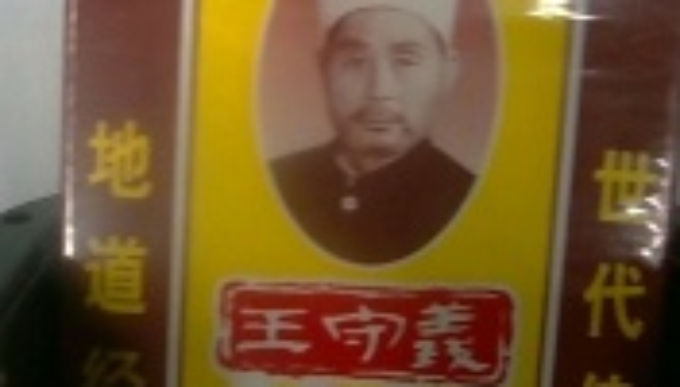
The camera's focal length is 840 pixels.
Q1. quick q: point 168,207 under 5 centimetres from the cam? Answer yes or no.
A1. No

Q2. Can you tell how far point 187,245 is from the camera in centimeters?
A2. Approx. 7.8 centimetres

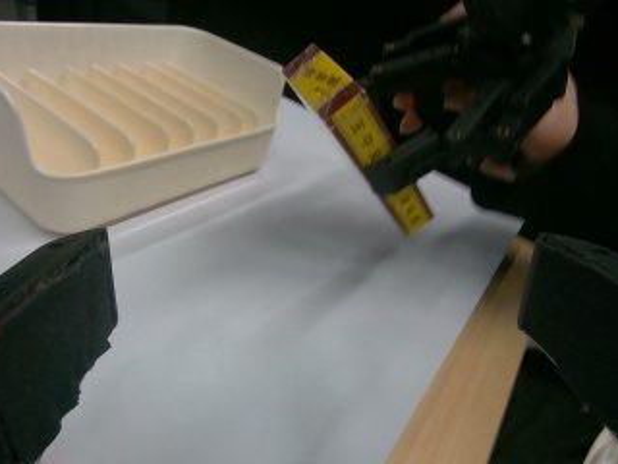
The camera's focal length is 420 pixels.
Q3. quick q: point 562,265 under 20 centimetres from the cam? Answer yes or no.
A3. Yes

Q4. Can you tell how far point 29,180 is from the camera in centimeters?
A4. Approx. 22.9 centimetres

